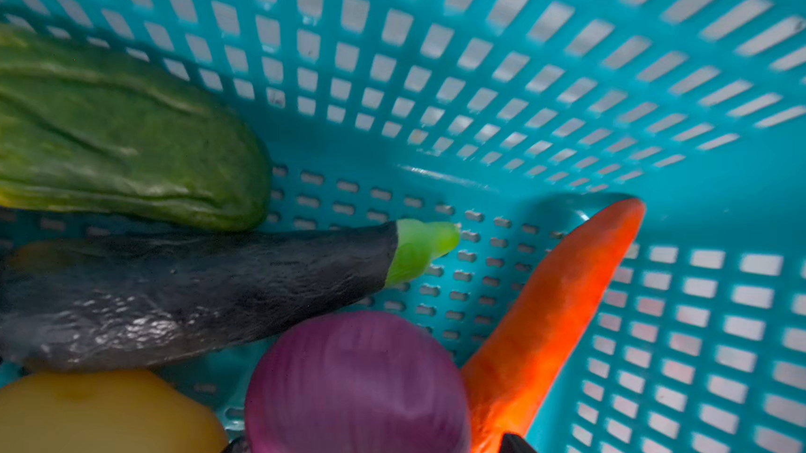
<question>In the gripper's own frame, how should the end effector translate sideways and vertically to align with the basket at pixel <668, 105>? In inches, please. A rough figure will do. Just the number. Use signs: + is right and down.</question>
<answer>[3, -3]</answer>
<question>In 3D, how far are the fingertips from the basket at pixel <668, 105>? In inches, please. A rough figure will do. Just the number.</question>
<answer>5</answer>
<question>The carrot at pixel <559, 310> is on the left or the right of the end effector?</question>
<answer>right</answer>
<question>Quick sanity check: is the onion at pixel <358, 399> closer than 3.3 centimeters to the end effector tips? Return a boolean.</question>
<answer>True</answer>
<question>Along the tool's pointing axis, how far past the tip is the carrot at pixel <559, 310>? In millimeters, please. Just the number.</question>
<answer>43</answer>
